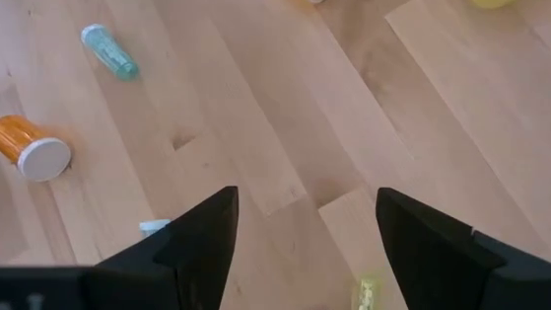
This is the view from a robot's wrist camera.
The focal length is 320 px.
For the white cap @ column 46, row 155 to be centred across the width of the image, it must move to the right.
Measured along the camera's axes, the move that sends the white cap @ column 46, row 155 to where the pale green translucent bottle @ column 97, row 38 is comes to 4 centimeters right, 12 centimeters up and 2 centimeters forward.
